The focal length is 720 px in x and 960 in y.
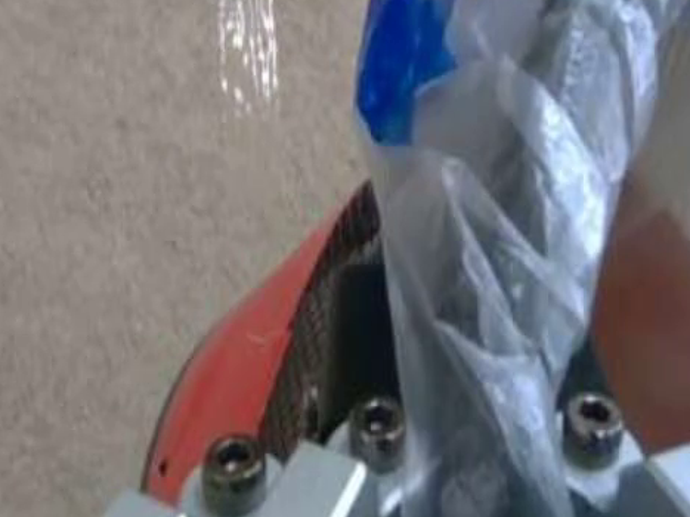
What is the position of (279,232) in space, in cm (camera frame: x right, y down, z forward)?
(-4.2, -1.3, 48.2)

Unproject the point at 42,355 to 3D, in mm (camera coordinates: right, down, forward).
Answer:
(-167, 40, 406)

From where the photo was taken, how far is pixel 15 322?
1.326ft

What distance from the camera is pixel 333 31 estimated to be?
0.541m

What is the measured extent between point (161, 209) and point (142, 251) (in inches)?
0.98

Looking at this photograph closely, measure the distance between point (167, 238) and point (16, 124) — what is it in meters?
0.100

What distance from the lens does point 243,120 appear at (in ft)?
1.617

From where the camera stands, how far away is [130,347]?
426mm

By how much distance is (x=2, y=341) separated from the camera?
1.309 feet

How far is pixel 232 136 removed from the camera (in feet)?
1.597

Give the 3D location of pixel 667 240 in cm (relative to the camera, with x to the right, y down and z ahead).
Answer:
(9.3, -0.4, 20.6)

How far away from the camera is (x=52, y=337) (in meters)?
0.410

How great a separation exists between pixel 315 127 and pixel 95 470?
22.6 centimetres

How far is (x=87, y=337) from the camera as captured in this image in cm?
41.8

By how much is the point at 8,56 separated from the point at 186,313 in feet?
0.517

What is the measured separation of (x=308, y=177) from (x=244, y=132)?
1.93 inches

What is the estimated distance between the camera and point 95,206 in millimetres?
438
